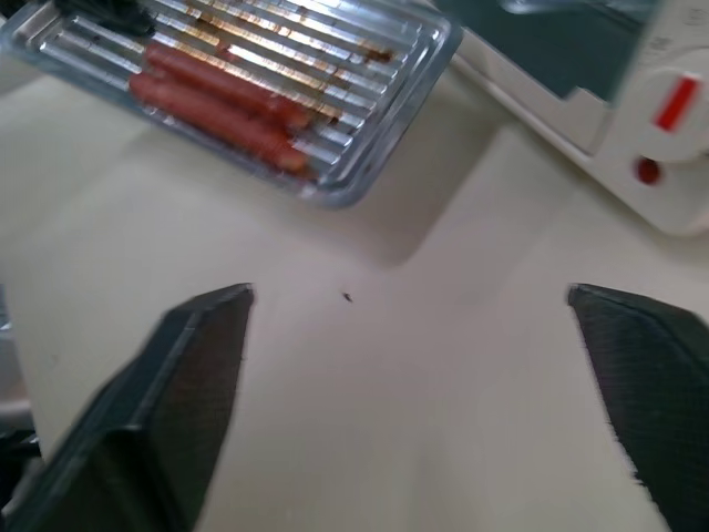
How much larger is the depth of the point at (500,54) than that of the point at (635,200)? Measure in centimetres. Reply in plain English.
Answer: 3.5 cm.
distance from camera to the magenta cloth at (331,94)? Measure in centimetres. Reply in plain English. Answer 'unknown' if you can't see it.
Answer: unknown
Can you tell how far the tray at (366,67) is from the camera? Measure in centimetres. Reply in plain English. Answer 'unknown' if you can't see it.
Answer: The camera is 26.6 cm from the tray at (366,67).
